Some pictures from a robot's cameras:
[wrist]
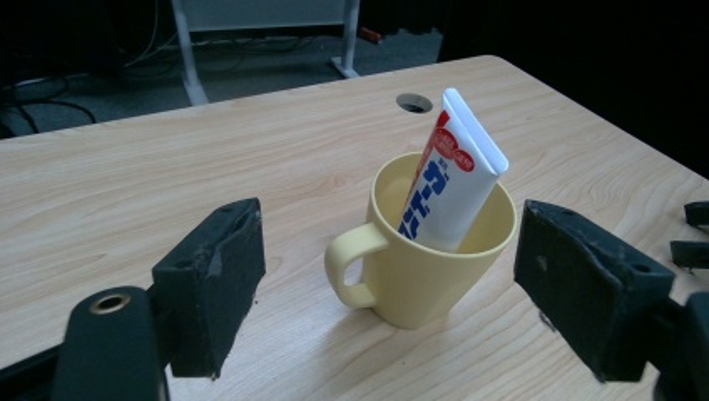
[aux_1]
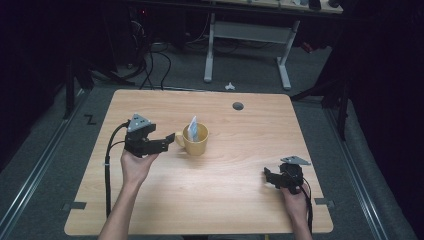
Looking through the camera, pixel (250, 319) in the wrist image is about 0.252 m away.
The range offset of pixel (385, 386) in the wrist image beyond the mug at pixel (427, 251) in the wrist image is 0.048 m.
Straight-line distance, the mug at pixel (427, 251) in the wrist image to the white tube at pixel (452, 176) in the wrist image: 0.041 m.
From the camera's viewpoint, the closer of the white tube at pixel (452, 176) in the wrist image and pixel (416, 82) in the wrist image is the white tube at pixel (452, 176) in the wrist image.
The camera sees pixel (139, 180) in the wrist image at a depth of 0.326 m.
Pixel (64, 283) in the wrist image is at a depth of 0.252 m.
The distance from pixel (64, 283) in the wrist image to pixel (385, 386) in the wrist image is 0.232 m.
